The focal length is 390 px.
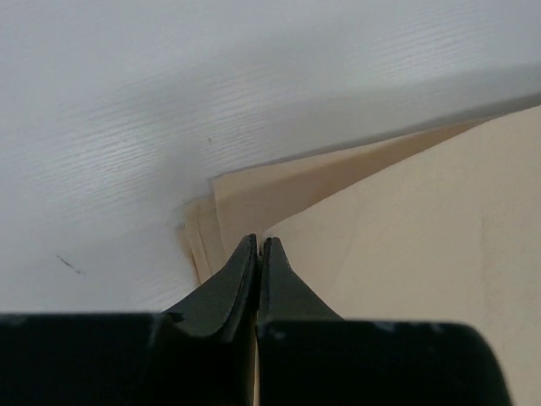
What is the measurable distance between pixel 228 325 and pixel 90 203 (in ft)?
0.626

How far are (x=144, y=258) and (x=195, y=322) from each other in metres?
0.184

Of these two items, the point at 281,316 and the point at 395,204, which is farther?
the point at 395,204

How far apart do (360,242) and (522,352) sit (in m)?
0.170

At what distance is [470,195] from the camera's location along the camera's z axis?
274 millimetres

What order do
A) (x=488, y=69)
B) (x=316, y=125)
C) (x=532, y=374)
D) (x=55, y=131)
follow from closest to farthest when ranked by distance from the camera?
1. (x=55, y=131)
2. (x=316, y=125)
3. (x=488, y=69)
4. (x=532, y=374)

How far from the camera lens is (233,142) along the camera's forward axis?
24.4 cm

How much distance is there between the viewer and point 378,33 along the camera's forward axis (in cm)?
25.3

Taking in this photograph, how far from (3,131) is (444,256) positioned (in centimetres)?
29.2

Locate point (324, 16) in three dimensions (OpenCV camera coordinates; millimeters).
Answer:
(35, -119, 243)

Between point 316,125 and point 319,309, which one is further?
point 316,125

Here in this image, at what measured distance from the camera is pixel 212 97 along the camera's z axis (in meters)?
0.236

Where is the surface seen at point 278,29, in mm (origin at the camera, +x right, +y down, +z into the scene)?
(5, -108, 238)

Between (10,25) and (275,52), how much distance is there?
0.147 metres

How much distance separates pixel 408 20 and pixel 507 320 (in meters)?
0.235

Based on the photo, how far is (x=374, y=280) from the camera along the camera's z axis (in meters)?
0.267

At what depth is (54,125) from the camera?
22.0 centimetres

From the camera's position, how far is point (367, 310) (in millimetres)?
268

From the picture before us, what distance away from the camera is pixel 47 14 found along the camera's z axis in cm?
21.0

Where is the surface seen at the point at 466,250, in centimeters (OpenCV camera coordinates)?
(14.4, 3.5, 27.9)

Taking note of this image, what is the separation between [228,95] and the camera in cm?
23.8

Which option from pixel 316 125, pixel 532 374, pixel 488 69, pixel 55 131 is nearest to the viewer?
pixel 55 131

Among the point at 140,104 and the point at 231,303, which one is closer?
the point at 231,303
